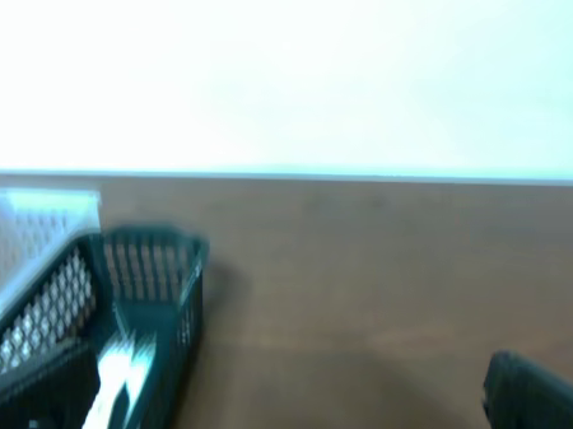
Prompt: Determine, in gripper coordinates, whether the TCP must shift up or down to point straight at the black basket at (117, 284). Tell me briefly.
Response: Move down.

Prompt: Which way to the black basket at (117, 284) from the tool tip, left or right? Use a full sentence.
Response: Relative to the end effector, the black basket at (117, 284) falls on the left.

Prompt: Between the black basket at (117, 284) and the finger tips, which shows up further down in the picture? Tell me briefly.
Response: The finger tips are further down in the picture.

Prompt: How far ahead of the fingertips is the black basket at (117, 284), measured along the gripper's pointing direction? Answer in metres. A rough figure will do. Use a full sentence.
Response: The gripper's remaining advance to be level with the black basket at (117, 284) is 0.27 m.

